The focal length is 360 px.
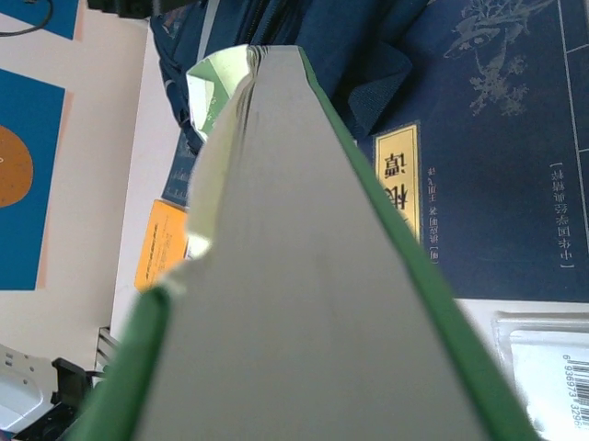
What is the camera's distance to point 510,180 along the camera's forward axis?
0.18 metres

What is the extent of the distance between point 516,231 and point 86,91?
857 millimetres

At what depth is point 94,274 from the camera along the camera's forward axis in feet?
2.48

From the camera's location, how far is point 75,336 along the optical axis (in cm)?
73.2

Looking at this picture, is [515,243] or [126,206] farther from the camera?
[126,206]

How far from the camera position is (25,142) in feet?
2.27

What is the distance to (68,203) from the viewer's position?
0.73 meters

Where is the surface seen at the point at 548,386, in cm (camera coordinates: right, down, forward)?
(11.6, 7.5, 16.2)

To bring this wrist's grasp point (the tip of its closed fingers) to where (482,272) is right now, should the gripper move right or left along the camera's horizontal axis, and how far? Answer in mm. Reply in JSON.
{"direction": "right", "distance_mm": 97}

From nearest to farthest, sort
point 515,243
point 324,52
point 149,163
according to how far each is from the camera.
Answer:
point 515,243, point 324,52, point 149,163

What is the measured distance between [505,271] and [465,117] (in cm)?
8.9

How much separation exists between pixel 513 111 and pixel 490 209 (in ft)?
0.17

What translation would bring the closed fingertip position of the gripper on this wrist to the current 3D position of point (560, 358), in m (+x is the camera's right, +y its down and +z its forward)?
(0.118, 0.028, 0.066)

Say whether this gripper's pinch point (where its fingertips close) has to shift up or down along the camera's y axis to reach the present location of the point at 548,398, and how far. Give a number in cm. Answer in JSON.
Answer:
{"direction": "down", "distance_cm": 4.6}

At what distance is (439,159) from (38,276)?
0.77 m

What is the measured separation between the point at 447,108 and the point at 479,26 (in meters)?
0.05

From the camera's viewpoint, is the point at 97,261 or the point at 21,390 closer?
the point at 21,390

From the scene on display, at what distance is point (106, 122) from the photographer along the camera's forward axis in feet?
2.59

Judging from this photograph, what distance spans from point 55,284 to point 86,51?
1.628ft

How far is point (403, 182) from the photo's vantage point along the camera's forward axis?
0.23m

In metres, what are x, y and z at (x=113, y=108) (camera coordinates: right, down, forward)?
(-0.399, -0.250, 0.801)

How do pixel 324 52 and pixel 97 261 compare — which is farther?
pixel 97 261

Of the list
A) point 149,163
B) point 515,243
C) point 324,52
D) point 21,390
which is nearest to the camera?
point 515,243

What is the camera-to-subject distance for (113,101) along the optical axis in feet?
2.63

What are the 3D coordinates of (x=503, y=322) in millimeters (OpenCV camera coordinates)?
(107, 51, 181)

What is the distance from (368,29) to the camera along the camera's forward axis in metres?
0.22

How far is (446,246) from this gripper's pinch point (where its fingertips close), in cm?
13.9
